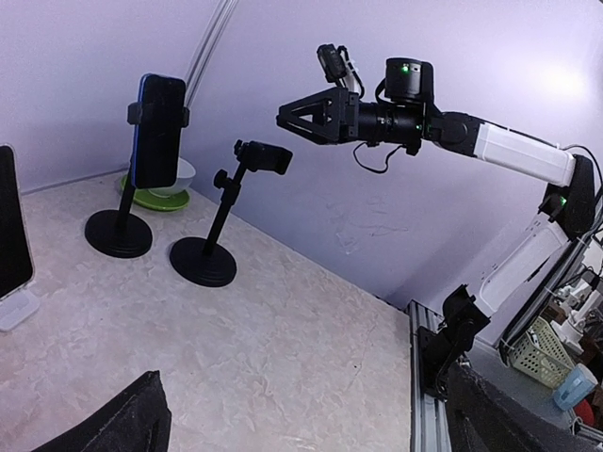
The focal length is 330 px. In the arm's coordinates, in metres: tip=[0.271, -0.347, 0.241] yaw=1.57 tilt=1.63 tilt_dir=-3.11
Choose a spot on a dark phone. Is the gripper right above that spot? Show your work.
Dark phone: at (15, 259)
Going straight down, the gripper lands: below the image
Offset right in the image ≈ -0.250 m
Offset up in the image ≈ 0.155 m
Image right, in the arm's axes = (cos(yaw), sin(yaw)) = (cos(1.57), sin(1.57)) = (0.001, 1.000)
Image up, in the arm's axes = (-sin(yaw), cos(yaw)) = (-1.000, 0.001)
Move = offset right × image right + offset up × image up = -0.250 × (0.001, 1.000) + 0.155 × (-1.000, 0.001) = (-0.155, -0.250) m
Target = tip + move = (0.271, -0.347) + (-0.155, -0.250) = (0.116, -0.597) m
Length of the move = √((-0.155)² + (-0.250)²) = 0.294 m
Lined up (within 0.02 m)? 0.294 ≥ 0.02, so no
